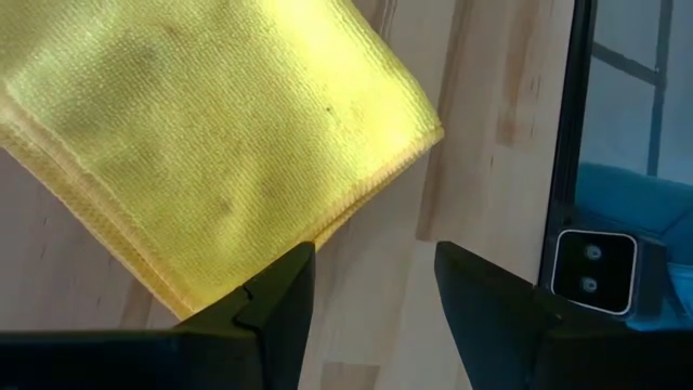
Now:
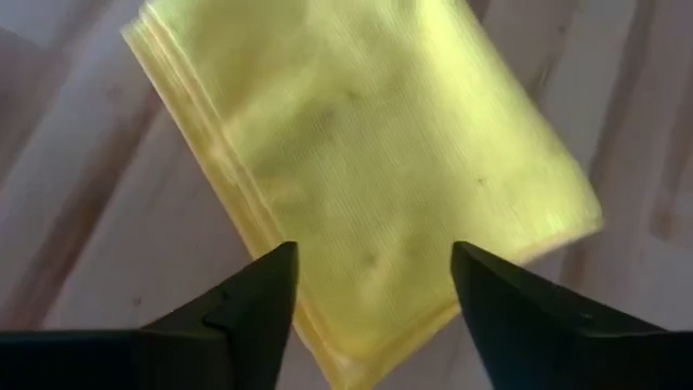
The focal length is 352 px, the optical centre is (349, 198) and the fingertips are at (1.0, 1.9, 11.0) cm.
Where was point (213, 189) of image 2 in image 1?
[13, 156]
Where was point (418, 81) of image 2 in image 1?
[249, 10]
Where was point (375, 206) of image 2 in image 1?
[220, 150]
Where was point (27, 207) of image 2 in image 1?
out of view
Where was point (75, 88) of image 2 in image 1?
out of view
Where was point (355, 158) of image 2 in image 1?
[189, 101]
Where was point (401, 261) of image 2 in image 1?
[257, 203]
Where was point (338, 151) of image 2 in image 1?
[167, 95]
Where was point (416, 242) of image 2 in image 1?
[271, 180]
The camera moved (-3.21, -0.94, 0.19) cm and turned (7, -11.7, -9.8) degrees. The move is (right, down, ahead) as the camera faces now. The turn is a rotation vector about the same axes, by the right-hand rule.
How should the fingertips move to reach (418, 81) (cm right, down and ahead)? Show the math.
Same point in image 1: (249, 10)
Lens distortion: small
Without the rotation = (249, 10) rotated by (-7, 11.7, 9.8) degrees = (353, 59)
Parallax in x = 353 - 418 = -65 px
Pixels from centre = 353 - 349 = 4 px
Depth = (focal length × move right - pixels from centre × move ahead) / parallax = (352 × (-3.21) - 4 × 0.19) / (-65) = (-1129.92 - 0.76) / (-65) = -1130.68 / (-65) = 17.4 cm
Right of the camera = (x - centre x) × depth / focal length = (418 - 349) × 17.4 / 352 = 3.4 cm
Down from the camera = (y - centre y) × depth / focal length = (81 - 198) × 17.4 / 352 = -5.8 cm
Offset = (right, down, depth) - fingertips = (3.4, -5.8, 17.4) - (1.0, 1.9, 11.0) = (2.4, -7.7, 6.4) cm
Between the fingers? no
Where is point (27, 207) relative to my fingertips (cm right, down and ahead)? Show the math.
Same point in image 1: out of view, so can't triangulate
Depth ≈ 15.0 cm
Right of the camera ≈ -13.9 cm
Down from the camera ≈ 0.4 cm
Offset = (right, down, depth) - fingertips = (-13.9, 0.4, 15.0) - (1.0, 1.9, 11.0) = (-14.9, -1.5, 4.0) cm
Between the fingers? no
